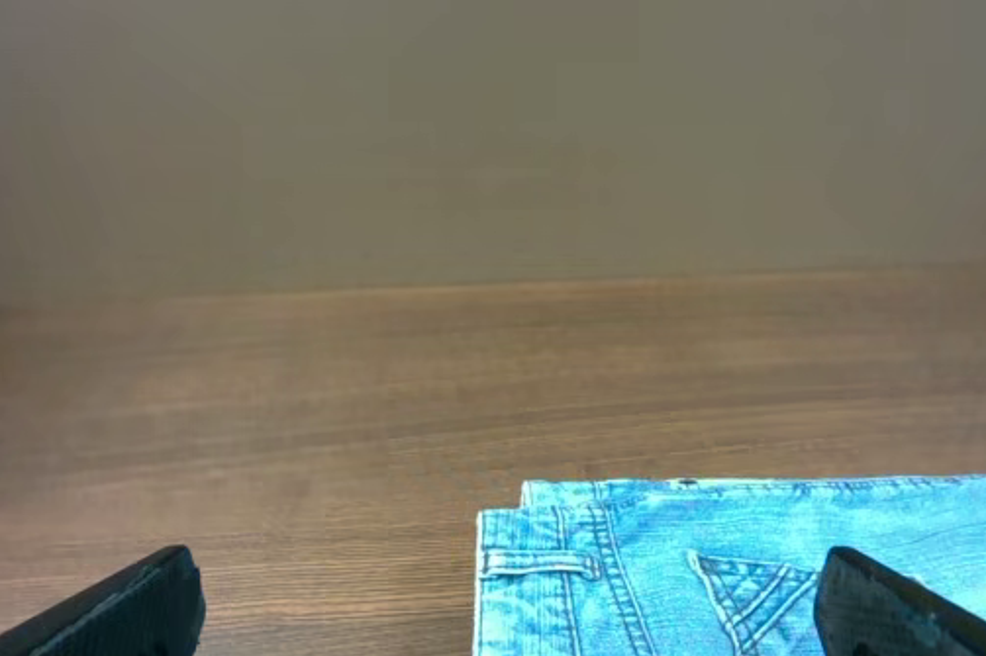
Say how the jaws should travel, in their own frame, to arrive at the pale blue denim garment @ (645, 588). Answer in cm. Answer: right by 6 cm / down by 13 cm / forward by 13 cm
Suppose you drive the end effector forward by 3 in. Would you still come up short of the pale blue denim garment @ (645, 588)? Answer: yes
